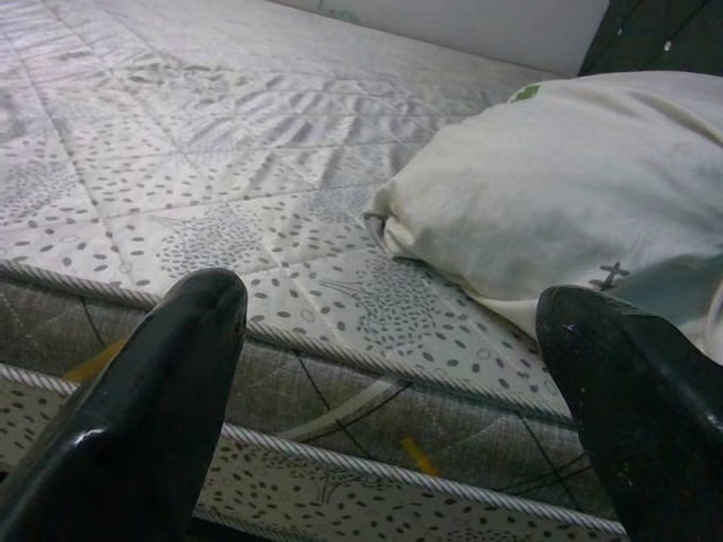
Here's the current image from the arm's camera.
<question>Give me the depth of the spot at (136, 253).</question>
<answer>32.2 cm.</answer>
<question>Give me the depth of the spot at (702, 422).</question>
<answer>5.8 cm.</answer>
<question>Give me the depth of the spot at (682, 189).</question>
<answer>25.0 cm.</answer>
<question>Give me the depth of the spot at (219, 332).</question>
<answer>8.3 cm.</answer>
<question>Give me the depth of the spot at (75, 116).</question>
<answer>47.6 cm.</answer>
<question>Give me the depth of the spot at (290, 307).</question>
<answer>31.3 cm.</answer>
